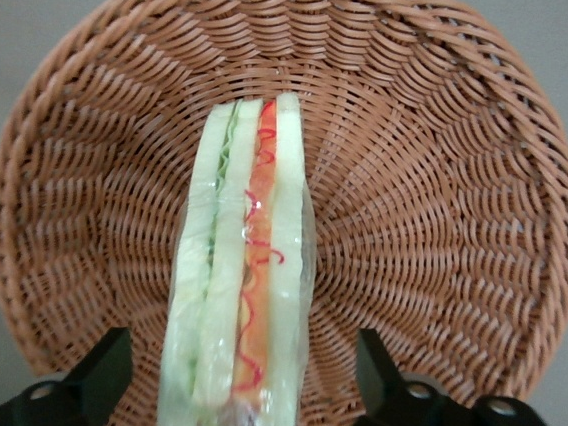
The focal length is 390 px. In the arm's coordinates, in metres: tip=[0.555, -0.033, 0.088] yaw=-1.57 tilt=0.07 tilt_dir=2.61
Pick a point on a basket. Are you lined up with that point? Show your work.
Basket: pixel (433, 165)
Going straight down, the gripper lands at: (246, 335)
Offset right in the picture ≈ 0.099 m
Offset up in the picture ≈ 0.063 m
Picture right, in the arm's axes = (cos(yaw), sin(yaw)) = (cos(-1.57), sin(-1.57)) = (0.001, -1.000)
Picture up, in the arm's axes = (-sin(yaw), cos(yaw)) = (1.000, 0.001)
Move = offset right × picture right + offset up × picture up = 0.099 × (0.001, -1.000) + 0.063 × (1.000, 0.001) = (0.063, -0.099) m
Goal = tip + move = (0.555, -0.033) + (0.063, -0.099) = (0.618, -0.132) m
Length of the move = √(0.063² + (-0.099)²) = 0.117 m
Lined up (within 0.02 m)? 0.117 ≥ 0.02, so no
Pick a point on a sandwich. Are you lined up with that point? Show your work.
Sandwich: pixel (243, 286)
Going straight down, the gripper lands at: (246, 335)
Offset right in the picture ≈ 0.001 m
Offset up in the picture ≈ 0.029 m
Picture right, in the arm's axes = (cos(yaw), sin(yaw)) = (cos(-1.57), sin(-1.57)) = (0.001, -1.000)
Picture up, in the arm's axes = (-sin(yaw), cos(yaw)) = (1.000, 0.001)
Move = offset right × picture right + offset up × picture up = 0.001 × (0.001, -1.000) + 0.029 × (1.000, 0.001) = (0.029, -0.001) m
Goal = tip + move = (0.555, -0.033) + (0.029, -0.001) = (0.584, -0.034) m
Length of the move = √(0.029² + (-0.001)²) = 0.029 m
Lined up (within 0.02 m)? 0.029 ≥ 0.02, so no
